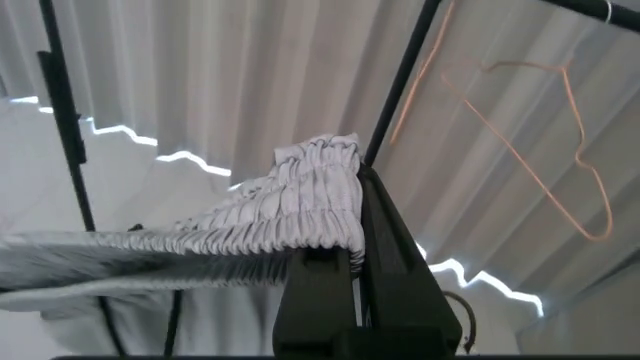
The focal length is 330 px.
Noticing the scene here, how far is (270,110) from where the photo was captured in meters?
1.375

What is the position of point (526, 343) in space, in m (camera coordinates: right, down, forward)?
(0.831, 0.639, 1.278)

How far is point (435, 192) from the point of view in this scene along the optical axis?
1349 mm

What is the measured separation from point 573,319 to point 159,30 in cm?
192.3

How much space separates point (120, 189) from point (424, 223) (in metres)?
1.349

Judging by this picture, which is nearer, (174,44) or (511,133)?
(511,133)

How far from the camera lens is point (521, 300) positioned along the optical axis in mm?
1472

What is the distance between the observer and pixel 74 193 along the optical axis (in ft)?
4.342

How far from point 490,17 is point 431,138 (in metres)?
0.429

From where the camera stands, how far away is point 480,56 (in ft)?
3.385

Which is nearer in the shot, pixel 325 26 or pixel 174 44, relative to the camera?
pixel 325 26

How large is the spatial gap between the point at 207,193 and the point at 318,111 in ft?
2.136

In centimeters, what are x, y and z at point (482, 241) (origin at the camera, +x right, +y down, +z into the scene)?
(70.1, 25.0, 137.5)

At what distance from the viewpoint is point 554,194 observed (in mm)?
1192

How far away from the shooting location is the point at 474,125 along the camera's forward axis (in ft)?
3.778

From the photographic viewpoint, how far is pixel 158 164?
1.580 meters

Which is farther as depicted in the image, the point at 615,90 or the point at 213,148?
the point at 213,148

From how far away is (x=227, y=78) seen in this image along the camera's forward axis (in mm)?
1347

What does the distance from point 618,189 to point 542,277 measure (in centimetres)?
48.3

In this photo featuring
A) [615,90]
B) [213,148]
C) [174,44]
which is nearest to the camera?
[615,90]

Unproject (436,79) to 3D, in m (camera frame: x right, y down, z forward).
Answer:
(0.405, -0.354, 1.104)

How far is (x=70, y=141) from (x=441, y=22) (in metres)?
1.109

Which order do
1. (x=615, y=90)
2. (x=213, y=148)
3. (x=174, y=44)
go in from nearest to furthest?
1. (x=615, y=90)
2. (x=174, y=44)
3. (x=213, y=148)
